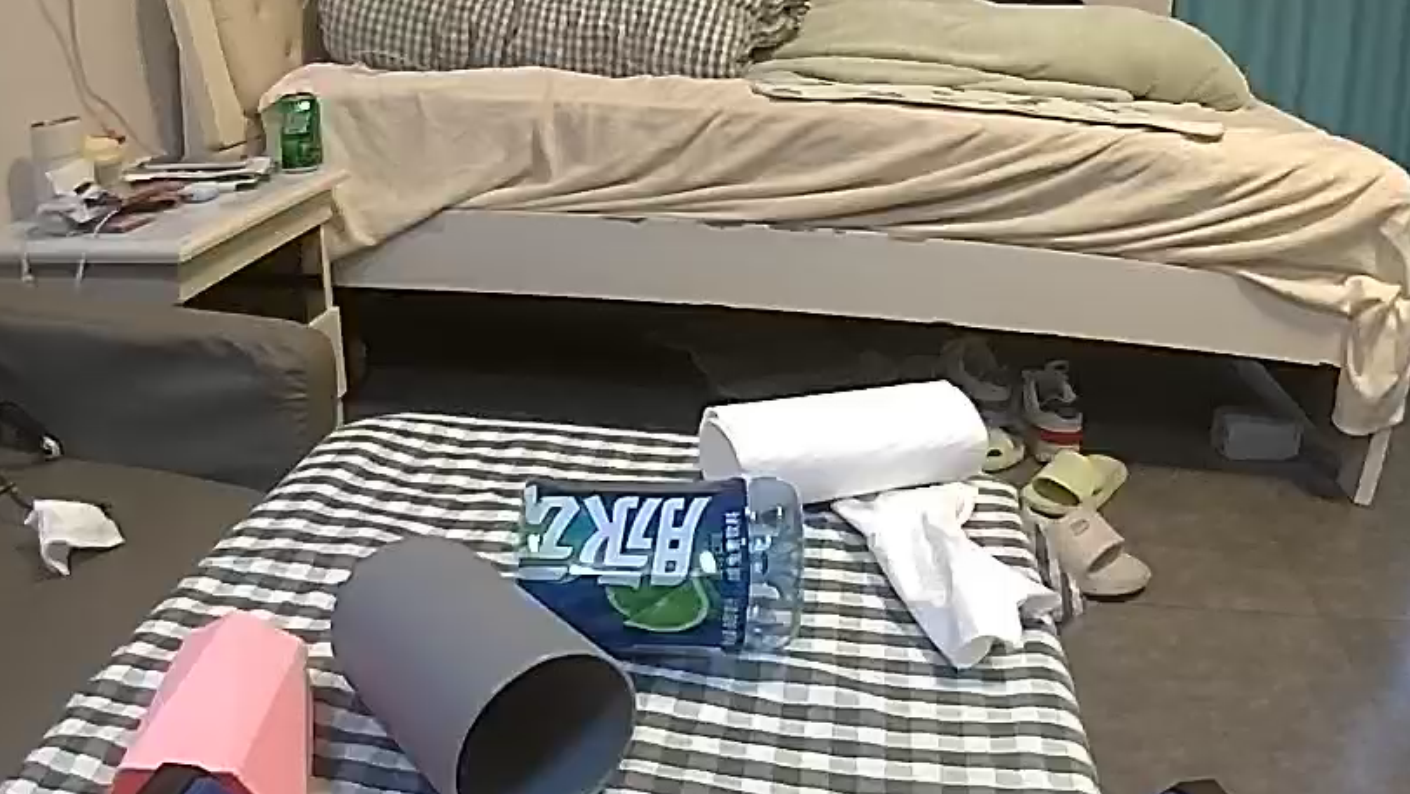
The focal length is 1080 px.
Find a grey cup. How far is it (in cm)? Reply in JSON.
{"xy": [476, 678], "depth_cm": 31.5}
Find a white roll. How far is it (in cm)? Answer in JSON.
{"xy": [900, 434], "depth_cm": 54.0}
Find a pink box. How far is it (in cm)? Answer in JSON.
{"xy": [234, 709], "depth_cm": 30.5}
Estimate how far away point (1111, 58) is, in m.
1.94
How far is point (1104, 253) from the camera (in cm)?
155.6
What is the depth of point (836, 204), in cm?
158.9
